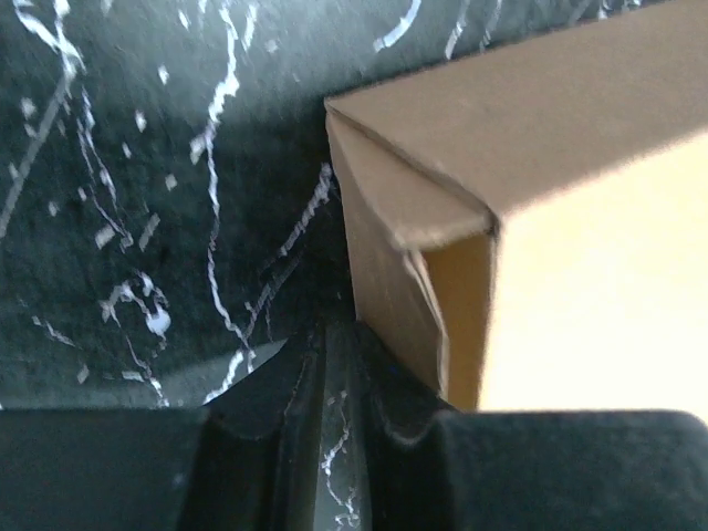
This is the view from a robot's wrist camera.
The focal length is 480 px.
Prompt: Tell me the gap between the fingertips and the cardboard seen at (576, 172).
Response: 86 millimeters

